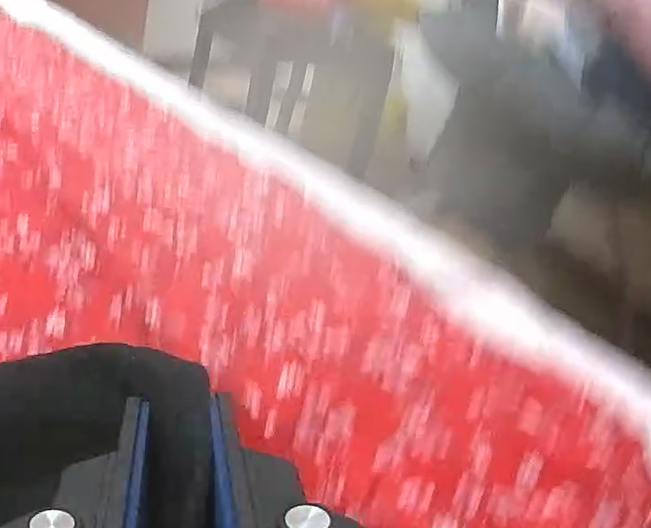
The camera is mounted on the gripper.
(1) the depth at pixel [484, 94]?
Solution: 84.5 centimeters.
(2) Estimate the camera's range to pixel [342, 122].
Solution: 169.6 centimeters.
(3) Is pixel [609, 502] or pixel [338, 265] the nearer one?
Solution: Pixel [609, 502].
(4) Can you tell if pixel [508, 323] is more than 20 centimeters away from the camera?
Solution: Yes.
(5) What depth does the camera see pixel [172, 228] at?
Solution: 35.0 centimeters.
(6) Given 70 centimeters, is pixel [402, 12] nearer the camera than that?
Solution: No.
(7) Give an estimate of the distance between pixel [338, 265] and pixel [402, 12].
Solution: 112.3 centimeters.
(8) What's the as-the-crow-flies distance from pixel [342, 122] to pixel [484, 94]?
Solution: 88.8 centimeters.
